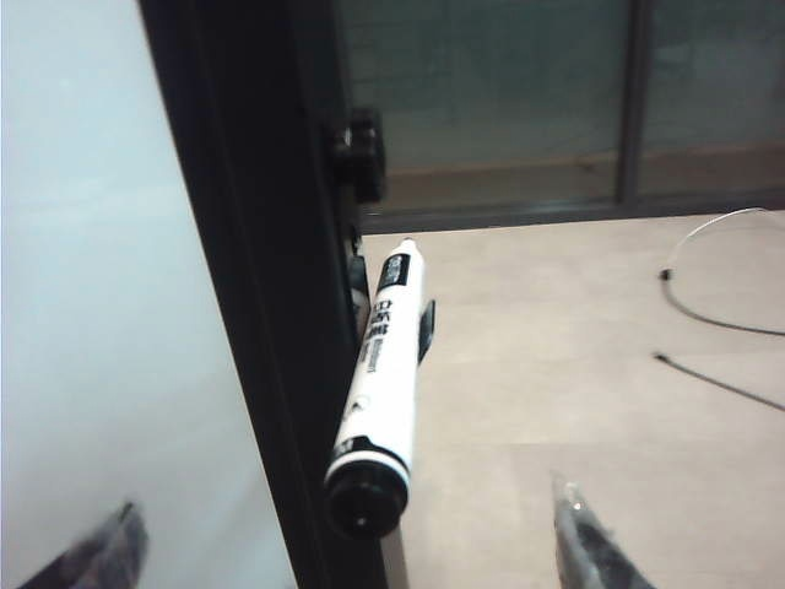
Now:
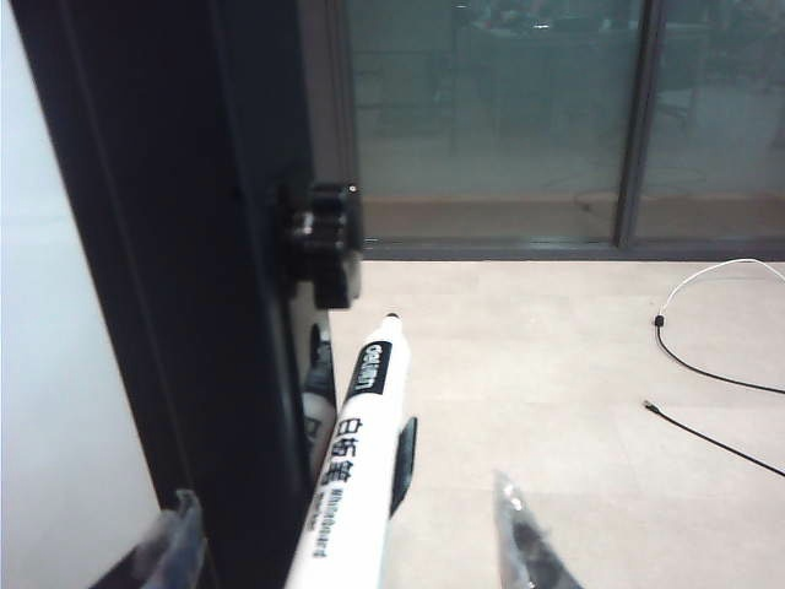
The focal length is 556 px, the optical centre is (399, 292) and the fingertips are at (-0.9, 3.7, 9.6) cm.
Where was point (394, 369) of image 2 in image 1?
[413, 271]
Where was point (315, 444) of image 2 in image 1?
[358, 318]
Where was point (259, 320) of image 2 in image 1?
[317, 207]
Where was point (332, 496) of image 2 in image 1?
[375, 342]
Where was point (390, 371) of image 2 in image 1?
[410, 272]
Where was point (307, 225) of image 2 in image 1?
[347, 139]
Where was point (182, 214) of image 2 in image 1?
[264, 130]
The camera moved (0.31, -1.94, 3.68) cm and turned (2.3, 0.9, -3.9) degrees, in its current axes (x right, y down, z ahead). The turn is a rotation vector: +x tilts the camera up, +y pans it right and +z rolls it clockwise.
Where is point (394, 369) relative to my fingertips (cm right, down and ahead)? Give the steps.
Same point in image 1: (413, 271)
Lens distortion: small
Corrected for the turn = (413, 271) rotated by (-2.3, -0.9, 3.9) degrees = (405, 294)
Disparity in y = 294 − 369 = -75 px
Pixels from centre = 294 − 292 = 2 px
Depth = (focal length × move down − pixels from centre × move ahead) ÷ disparity = (556 × (-1.94) − 2 × 3.68) ÷ (-75) = (-1078.64 − 7.36) ÷ (-75) = -1086 ÷ (-75) = 14.5 cm
Right of the camera = (x − centre x) × depth ÷ focal length = (394 − 399) × 14.5 ÷ 556 = -0.1 cm
Down from the camera = (y − centre y) × depth ÷ focal length = (369 − 292) × 14.5 ÷ 556 = 2.0 cm
From the fingertips = (right, down, depth) − fingertips = (-0.1, 2.0, 14.5) − (-0.9, 3.7, 9.6) = (0.8, -1.7, 4.9) cm
Is that point where the fingertips would close? no
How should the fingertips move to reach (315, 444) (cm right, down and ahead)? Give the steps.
Same point in image 1: (358, 318)
Lens distortion: small
Corrected for the turn = (358, 318) rotated by (-2.3, -0.9, 3.9) degrees = (347, 337)
Disparity in y = 337 − 444 = -107 px
Pixels from centre = 337 − 292 = 45 px
Depth = (focal length × move down − pixels from centre × move ahead) ÷ disparity = (556 × (-1.94) − 45 × 3.68) ÷ (-107) = (-1078.64 − 165.6) ÷ (-107) = -1244.24 ÷ (-107) = 11.6 cm
Right of the camera = (x − centre x) × depth ÷ focal length = (315 − 399) × 11.6 ÷ 556 = -1.8 cm
Down from the camera = (y − centre y) × depth ÷ focal length = (444 − 292) × 11.6 ÷ 556 = 3.2 cm
From the fingertips = (right, down, depth) − fingertips = (-1.8, 3.2, 11.6) − (-0.9, 3.7, 9.6) = (-0.9, -0.5, 2.0) cm
Is that point where the fingertips would close? no
